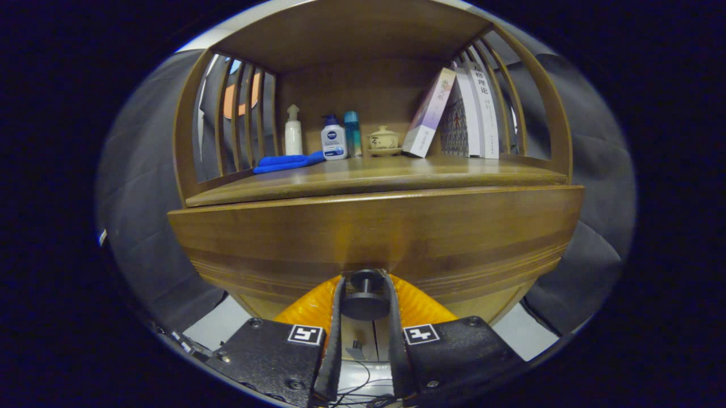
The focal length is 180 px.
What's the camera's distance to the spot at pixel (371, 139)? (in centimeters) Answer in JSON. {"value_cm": 38.5}
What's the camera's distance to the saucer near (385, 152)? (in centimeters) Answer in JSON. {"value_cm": 39.0}
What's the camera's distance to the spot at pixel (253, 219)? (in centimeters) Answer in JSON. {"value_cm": 13.2}
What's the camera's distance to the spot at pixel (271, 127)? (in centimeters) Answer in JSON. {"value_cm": 42.6}
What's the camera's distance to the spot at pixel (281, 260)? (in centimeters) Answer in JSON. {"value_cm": 14.6}
